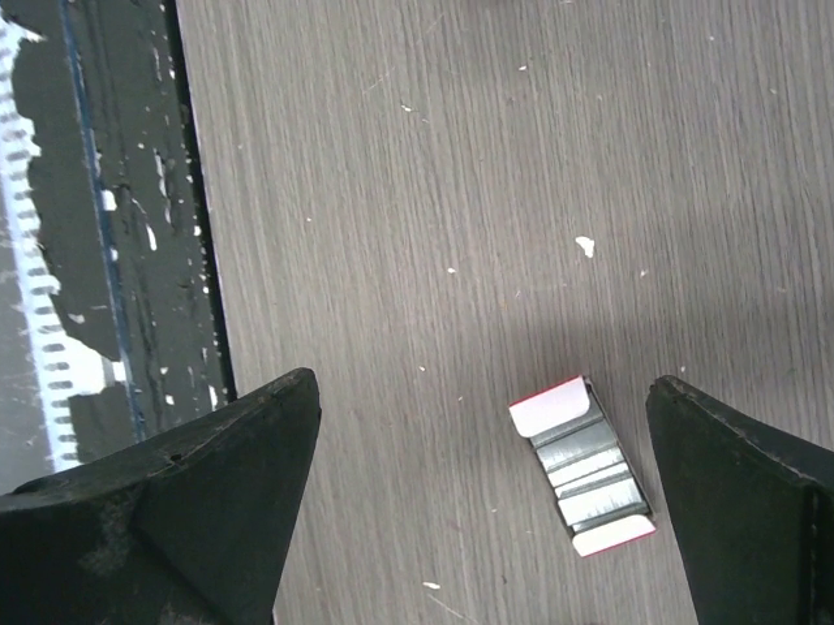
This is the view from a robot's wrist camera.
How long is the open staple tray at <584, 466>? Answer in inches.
About 2.9 inches
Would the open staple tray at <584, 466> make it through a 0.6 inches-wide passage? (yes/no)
No
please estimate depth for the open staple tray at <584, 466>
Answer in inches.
About 9.7 inches
